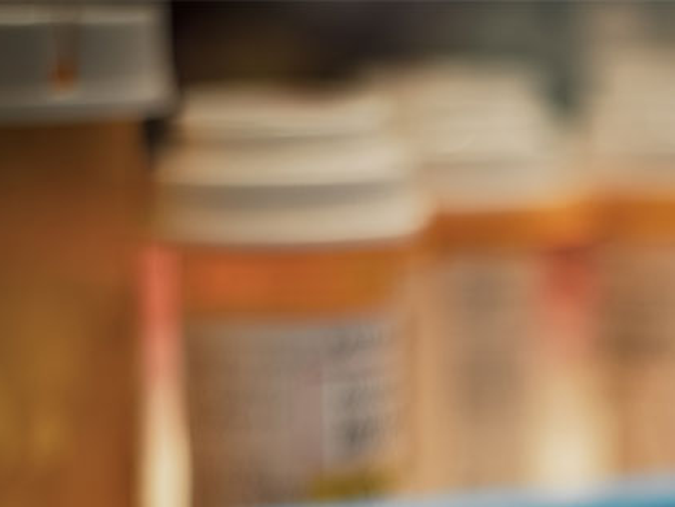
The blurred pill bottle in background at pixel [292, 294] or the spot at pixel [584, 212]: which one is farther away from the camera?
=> The spot at pixel [584, 212]
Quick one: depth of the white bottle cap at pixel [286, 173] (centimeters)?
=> 46 cm
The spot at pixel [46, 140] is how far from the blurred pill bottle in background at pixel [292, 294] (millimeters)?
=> 47 mm
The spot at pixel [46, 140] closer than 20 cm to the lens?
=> Nope
